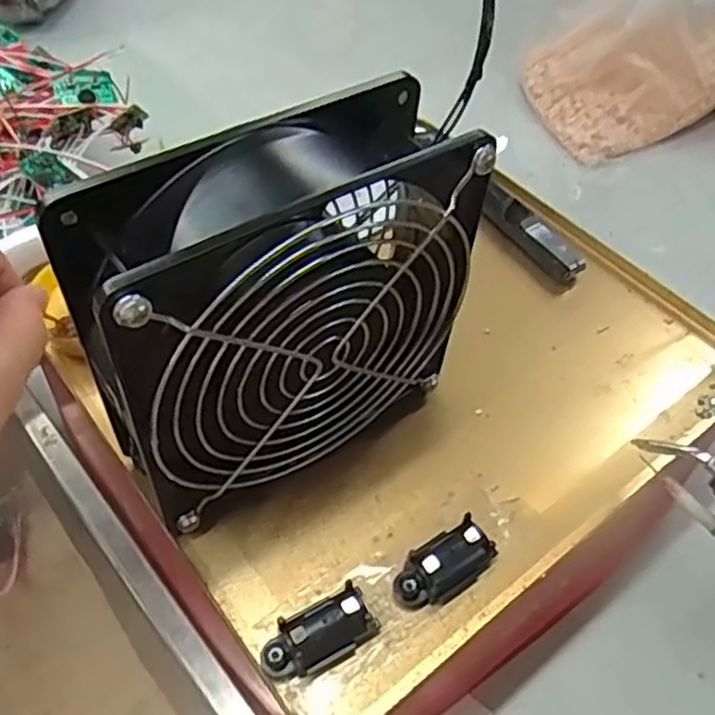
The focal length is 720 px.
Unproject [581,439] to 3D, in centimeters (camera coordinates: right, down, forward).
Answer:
(8.6, 3.1, 27.5)

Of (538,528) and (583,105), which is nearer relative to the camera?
(538,528)

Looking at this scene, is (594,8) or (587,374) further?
(594,8)

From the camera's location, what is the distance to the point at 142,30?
56.8 cm

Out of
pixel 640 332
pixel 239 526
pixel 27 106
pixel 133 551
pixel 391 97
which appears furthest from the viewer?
pixel 27 106

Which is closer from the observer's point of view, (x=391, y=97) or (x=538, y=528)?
(x=391, y=97)

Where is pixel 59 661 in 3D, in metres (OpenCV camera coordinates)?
(-0.115, 0.117, 0.275)

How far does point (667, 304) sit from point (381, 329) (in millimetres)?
149

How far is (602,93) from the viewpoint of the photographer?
20.02 inches

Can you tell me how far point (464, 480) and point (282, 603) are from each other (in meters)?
0.08

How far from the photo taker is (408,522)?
0.834 ft

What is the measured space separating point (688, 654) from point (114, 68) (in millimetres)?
514

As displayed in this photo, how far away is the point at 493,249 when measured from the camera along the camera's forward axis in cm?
33.9

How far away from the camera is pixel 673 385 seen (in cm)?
29.5

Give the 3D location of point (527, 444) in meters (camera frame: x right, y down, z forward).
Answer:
(0.065, 0.033, 0.274)

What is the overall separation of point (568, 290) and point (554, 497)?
113 millimetres

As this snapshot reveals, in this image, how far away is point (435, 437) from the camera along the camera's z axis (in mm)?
279

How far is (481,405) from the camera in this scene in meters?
0.29

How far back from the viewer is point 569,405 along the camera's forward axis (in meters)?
0.29

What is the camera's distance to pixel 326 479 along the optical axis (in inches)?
10.36

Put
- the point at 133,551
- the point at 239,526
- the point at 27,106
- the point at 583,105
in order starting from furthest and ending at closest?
the point at 583,105, the point at 27,106, the point at 133,551, the point at 239,526

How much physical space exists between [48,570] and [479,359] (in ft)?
0.66

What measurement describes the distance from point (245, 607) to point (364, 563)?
4.2 cm
